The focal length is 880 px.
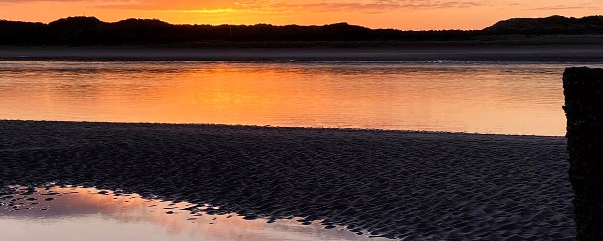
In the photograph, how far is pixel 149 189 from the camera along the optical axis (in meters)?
16.1

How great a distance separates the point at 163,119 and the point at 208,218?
18.4 meters

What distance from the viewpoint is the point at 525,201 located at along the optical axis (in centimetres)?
1346

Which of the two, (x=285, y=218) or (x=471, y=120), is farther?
(x=471, y=120)

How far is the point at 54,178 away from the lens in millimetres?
17263

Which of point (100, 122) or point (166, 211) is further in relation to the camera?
point (100, 122)

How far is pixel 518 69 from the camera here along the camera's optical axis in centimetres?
6492

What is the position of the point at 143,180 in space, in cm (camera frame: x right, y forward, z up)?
(-301, 1686, -115)

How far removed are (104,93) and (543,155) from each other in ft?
104

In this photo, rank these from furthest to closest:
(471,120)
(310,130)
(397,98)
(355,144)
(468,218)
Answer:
(397,98) → (471,120) → (310,130) → (355,144) → (468,218)

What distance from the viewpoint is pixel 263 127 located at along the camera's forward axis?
85.3ft

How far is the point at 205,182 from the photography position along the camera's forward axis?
16.4m

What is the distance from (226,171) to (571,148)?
11561 mm

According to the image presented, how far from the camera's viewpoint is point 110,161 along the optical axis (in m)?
18.9

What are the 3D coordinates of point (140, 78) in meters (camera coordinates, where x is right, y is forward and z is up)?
(-11.24, 61.43, 2.96)

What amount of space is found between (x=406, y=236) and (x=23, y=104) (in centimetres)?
3064

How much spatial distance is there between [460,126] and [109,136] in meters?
11.0

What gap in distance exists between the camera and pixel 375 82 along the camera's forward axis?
52615 mm

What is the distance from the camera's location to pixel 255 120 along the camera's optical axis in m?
30.9

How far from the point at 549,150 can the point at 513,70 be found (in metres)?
46.7

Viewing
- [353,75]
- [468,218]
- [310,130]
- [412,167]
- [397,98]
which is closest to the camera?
[468,218]

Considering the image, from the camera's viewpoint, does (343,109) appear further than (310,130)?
Yes

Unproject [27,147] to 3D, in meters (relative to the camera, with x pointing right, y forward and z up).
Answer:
(-6.61, 21.28, -0.65)
